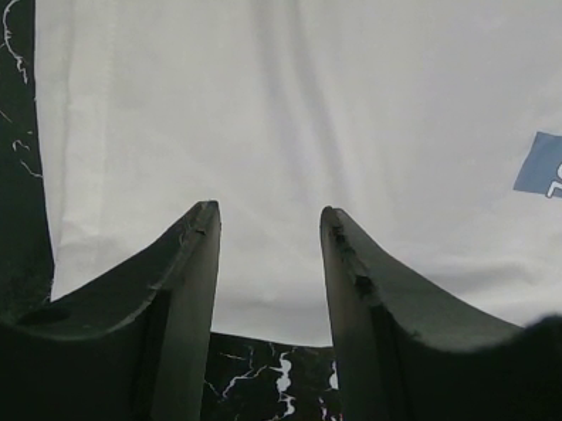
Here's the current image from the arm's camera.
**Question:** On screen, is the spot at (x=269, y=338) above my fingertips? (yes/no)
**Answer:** No

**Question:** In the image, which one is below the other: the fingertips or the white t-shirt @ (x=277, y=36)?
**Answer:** The fingertips

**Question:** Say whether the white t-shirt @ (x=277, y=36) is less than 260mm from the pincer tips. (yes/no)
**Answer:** Yes

